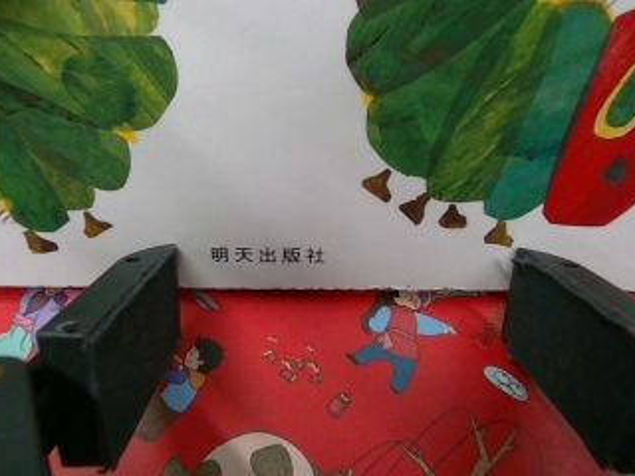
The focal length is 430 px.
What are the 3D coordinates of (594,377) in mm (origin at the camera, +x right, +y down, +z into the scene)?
(42, 21, 67)

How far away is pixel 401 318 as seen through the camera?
0.345ft

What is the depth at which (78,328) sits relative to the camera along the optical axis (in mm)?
58

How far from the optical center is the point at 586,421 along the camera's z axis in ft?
0.23

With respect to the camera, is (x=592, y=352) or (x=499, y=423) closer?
(x=592, y=352)

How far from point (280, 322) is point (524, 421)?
57 mm

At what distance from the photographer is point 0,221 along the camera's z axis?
0.08 m

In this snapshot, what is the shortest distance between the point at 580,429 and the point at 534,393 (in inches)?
1.12

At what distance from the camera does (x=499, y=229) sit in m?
0.09

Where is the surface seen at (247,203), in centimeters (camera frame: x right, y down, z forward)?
(-1.4, -0.7, 8.3)

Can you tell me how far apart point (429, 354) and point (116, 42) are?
8.9 cm

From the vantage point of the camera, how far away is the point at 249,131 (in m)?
0.08

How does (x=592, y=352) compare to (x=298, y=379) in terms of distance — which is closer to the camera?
(x=592, y=352)

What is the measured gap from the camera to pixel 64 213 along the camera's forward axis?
0.269 ft

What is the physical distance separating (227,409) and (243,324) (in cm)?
2.0

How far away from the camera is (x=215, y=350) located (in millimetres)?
99
